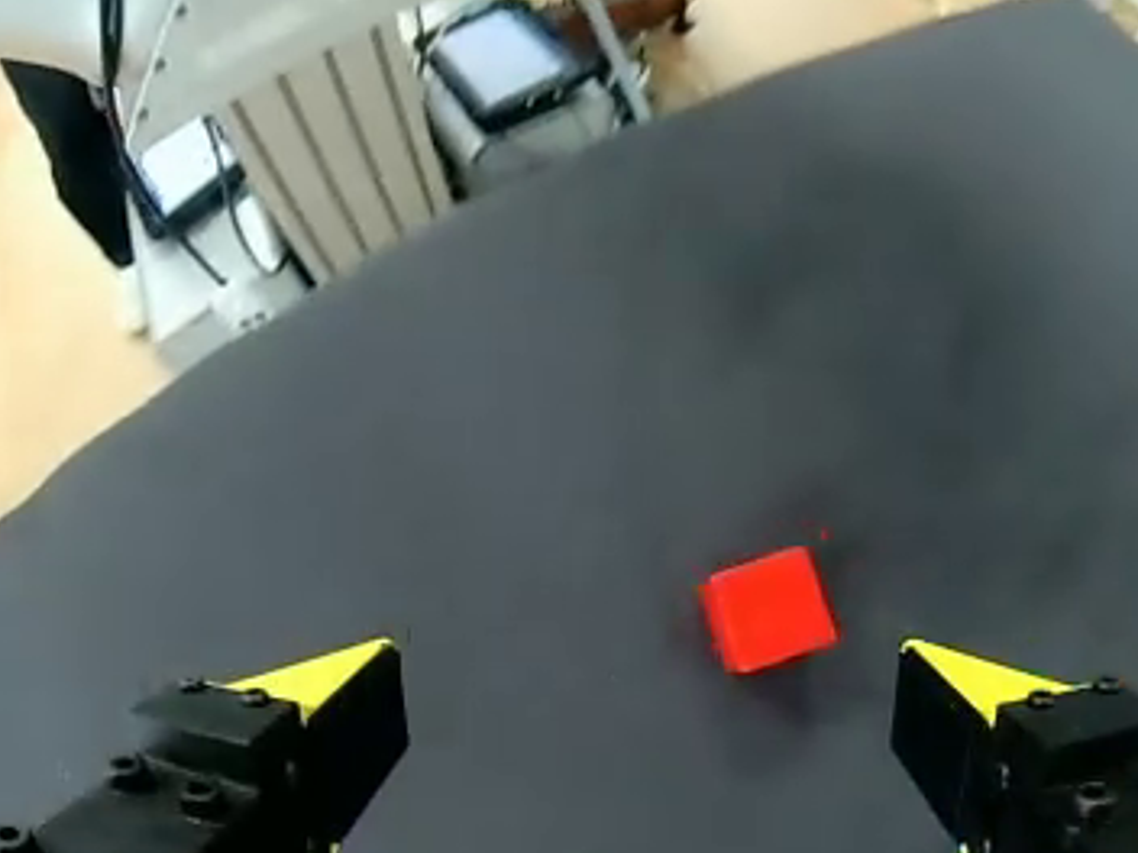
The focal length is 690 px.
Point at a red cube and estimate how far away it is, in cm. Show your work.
Position in the image: (764, 605)
Edge pixels: (713, 629), (823, 592)
Apparent size = √((823 − 713)² + (629 − 592)²) = 116 px
Actual size ≈ 3.4 cm
Depth = focal length × actual size ÷ apparent size = 690 × 3.4 ÷ 116 = 20.2 cm
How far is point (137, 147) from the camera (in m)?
0.34
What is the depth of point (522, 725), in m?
0.20
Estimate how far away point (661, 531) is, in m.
0.23
